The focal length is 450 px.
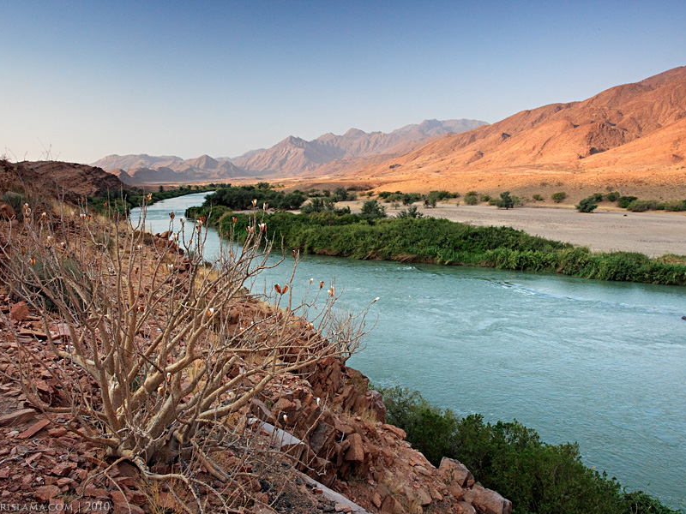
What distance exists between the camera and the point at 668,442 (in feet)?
22.0

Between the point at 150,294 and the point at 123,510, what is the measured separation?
1.29 meters

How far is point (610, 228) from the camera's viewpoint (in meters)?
25.3

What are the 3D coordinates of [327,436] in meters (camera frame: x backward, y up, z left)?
(-4.21, -1.70, 0.15)

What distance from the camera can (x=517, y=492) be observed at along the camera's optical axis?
189 inches

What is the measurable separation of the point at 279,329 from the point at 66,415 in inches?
65.8

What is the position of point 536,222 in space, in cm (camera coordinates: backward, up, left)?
(-2818, 220, -1223)

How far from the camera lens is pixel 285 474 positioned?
11.1 feet

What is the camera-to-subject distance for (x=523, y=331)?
11407mm

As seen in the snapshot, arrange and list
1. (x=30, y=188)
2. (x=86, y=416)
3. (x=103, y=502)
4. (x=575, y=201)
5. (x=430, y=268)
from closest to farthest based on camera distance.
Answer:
(x=103, y=502), (x=86, y=416), (x=30, y=188), (x=430, y=268), (x=575, y=201)

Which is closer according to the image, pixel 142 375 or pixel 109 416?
pixel 109 416

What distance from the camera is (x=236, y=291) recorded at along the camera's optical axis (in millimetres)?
3286

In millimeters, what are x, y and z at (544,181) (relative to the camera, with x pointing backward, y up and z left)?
(-48132, 8200, -21820)

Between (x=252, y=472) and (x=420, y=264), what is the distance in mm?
17880

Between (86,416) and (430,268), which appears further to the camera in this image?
(430,268)

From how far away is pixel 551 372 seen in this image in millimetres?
9101

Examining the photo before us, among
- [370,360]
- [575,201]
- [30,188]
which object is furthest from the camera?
[575,201]

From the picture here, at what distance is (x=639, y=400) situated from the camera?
8.01 metres

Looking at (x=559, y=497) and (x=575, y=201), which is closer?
(x=559, y=497)

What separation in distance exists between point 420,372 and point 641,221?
25.9m

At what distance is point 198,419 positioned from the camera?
116 inches

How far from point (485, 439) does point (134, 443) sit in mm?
4233

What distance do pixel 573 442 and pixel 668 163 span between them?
80.0m
